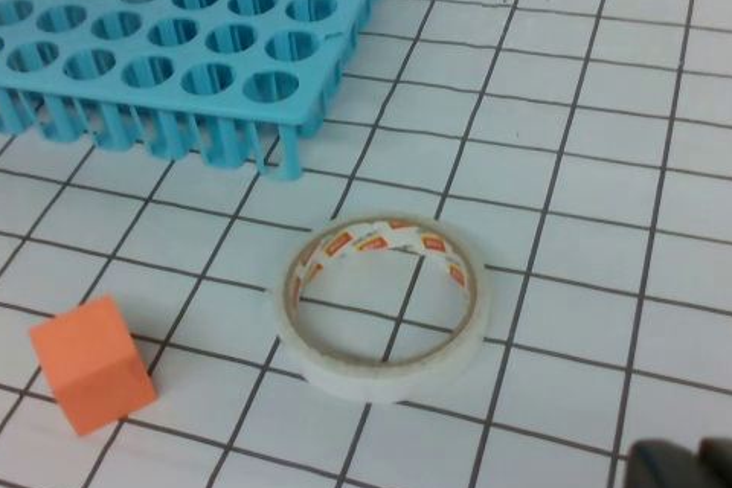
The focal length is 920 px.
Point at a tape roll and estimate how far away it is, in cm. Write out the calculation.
Position in the image: (351, 377)
Edges: (273, 308), (488, 308)
Size in pixels = 488 - 273 = 215 px
True size ≈ 9.2 cm
Distance from the camera = focal length × true size / size in pixels = 920 × 9.2 / 215 = 39.4 cm
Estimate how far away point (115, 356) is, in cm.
36.6
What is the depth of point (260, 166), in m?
0.479
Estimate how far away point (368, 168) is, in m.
0.474
